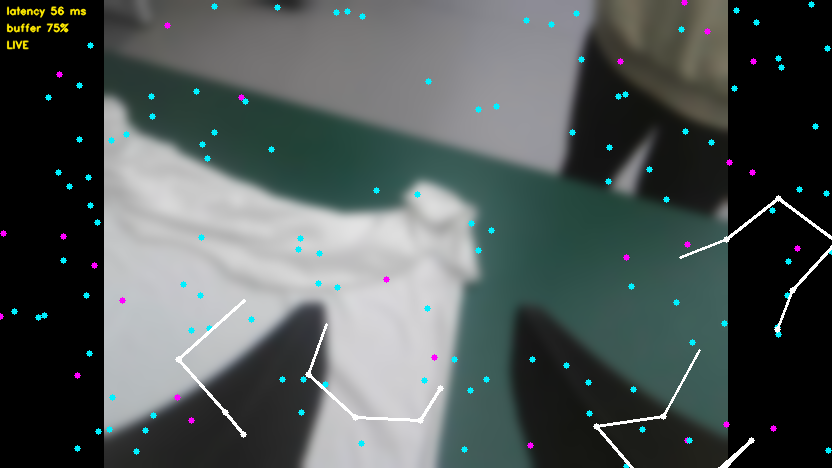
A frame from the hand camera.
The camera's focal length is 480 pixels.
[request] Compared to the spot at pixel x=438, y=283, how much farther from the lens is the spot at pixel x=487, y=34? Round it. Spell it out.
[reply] One hundred forty-nine centimetres
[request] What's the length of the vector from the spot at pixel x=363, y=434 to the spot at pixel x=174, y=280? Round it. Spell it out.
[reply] Twenty-eight centimetres
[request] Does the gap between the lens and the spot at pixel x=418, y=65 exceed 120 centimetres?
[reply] Yes
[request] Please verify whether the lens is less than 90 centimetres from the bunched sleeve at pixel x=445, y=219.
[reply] Yes
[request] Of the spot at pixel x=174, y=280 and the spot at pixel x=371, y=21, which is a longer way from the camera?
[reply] The spot at pixel x=371, y=21
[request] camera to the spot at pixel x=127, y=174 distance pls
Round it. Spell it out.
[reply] Sixty-three centimetres
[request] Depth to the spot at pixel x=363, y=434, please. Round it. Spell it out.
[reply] Forty-eight centimetres
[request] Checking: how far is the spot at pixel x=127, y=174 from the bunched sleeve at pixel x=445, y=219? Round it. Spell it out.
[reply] Forty-one centimetres
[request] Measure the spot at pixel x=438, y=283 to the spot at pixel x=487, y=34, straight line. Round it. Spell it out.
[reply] One hundred seventy-four centimetres
